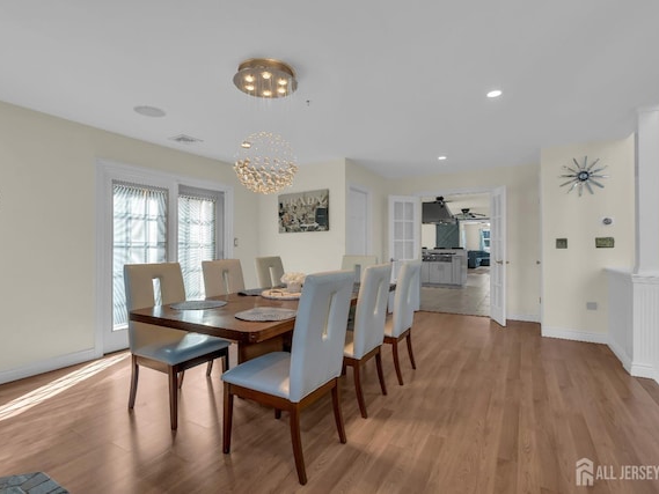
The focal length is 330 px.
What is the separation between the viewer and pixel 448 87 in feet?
8.64

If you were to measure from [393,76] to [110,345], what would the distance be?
389 cm

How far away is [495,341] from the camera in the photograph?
4029mm

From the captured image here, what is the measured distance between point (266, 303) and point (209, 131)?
88.5 inches

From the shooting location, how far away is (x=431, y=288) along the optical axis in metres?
9.08

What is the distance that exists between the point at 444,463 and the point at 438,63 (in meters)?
2.47

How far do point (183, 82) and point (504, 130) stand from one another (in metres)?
3.20

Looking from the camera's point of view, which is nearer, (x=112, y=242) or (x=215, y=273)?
(x=215, y=273)

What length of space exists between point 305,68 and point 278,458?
97.7 inches

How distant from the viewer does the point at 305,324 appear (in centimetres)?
164

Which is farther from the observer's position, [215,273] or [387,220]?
[387,220]

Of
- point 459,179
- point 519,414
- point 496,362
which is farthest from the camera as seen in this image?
point 459,179

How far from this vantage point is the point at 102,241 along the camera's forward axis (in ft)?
11.6

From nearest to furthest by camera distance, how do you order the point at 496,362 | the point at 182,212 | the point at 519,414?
1. the point at 519,414
2. the point at 496,362
3. the point at 182,212

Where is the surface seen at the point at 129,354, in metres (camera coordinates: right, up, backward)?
(-2.18, -1.18, -3.63)

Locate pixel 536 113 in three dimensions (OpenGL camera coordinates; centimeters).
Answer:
(197, 127, -319)

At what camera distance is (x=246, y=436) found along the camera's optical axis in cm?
204

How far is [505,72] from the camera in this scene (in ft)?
7.87

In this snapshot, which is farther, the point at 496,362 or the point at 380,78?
the point at 496,362

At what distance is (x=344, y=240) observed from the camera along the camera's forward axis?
15.5ft

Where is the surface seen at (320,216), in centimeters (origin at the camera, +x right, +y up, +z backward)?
(-13, 44, -487)

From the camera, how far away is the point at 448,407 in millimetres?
2406

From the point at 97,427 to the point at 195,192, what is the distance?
3.15 metres
